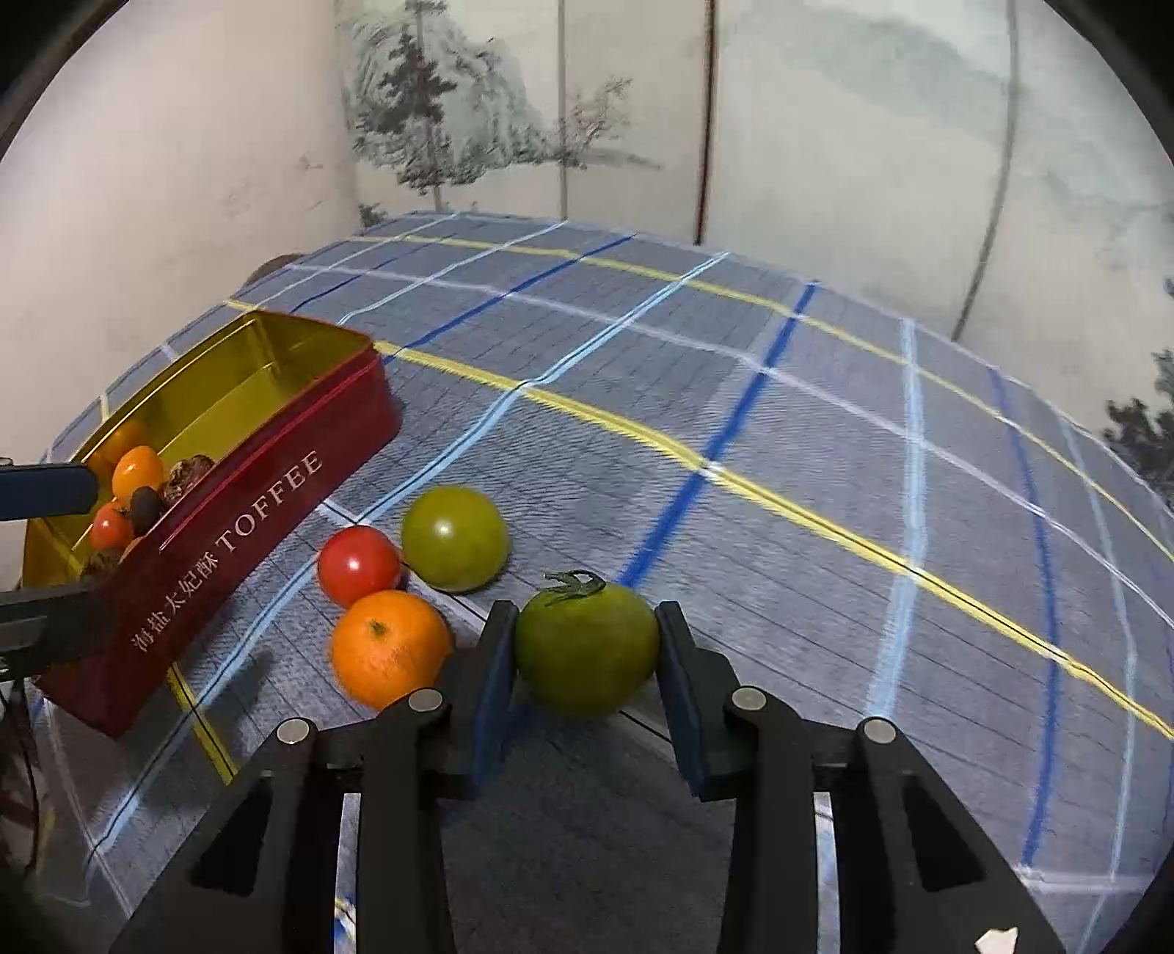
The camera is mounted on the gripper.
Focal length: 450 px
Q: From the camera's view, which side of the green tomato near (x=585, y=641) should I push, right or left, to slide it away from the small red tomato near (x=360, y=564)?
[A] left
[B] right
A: [A]
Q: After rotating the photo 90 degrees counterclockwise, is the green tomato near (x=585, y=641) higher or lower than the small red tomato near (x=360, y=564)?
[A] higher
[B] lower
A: [A]
